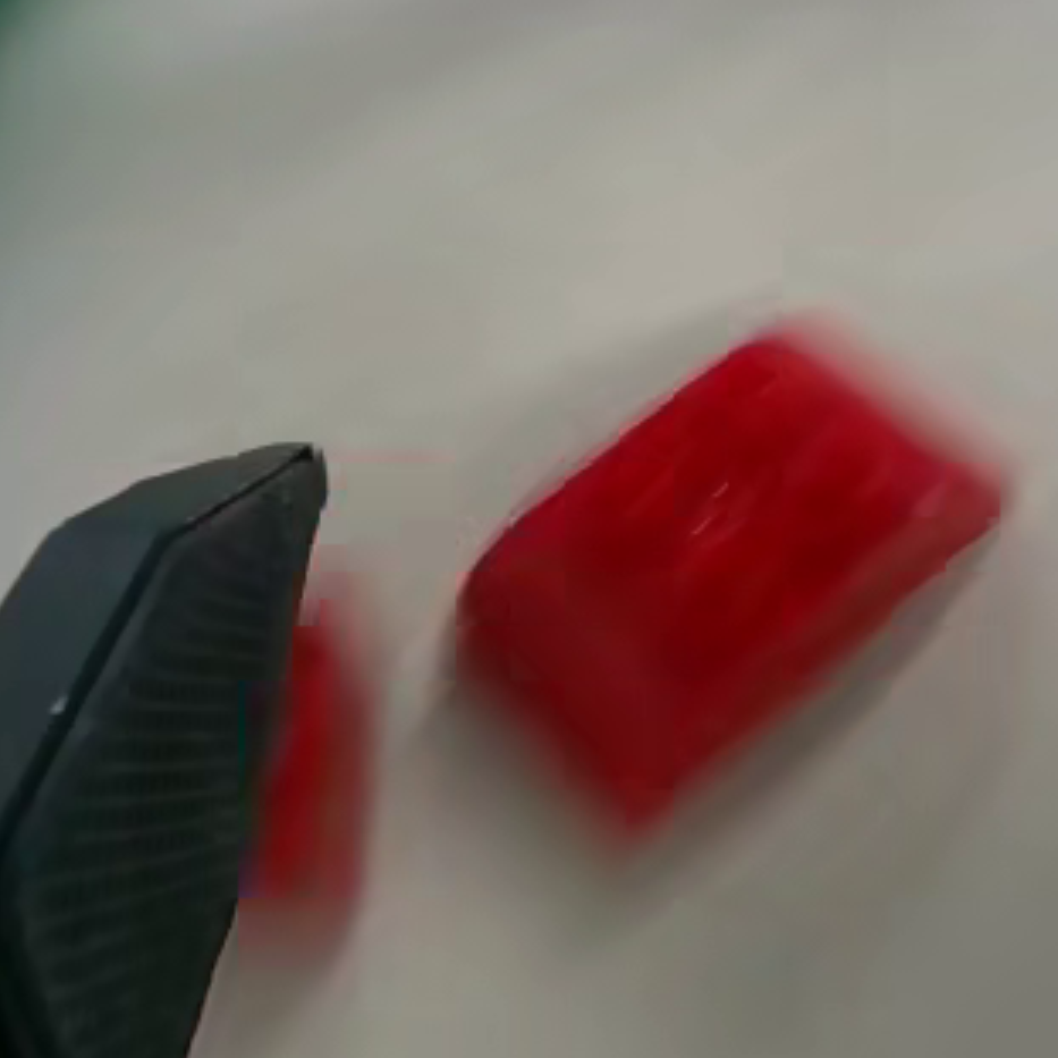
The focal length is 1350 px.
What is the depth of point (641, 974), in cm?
12.9
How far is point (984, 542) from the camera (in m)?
0.150
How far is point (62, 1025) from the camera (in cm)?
6.1
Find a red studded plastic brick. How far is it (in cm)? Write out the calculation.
Pixel: (692, 580)
Endpoints: (534, 729), (884, 401)
Apparent span = sqrt((884 - 534)**2 + (729 - 401)**2) = 480 px
True span ~ 5.3 cm
Distance = focal length * true span / apparent span = 1350 * 5.3 / 480 = 14.9 cm
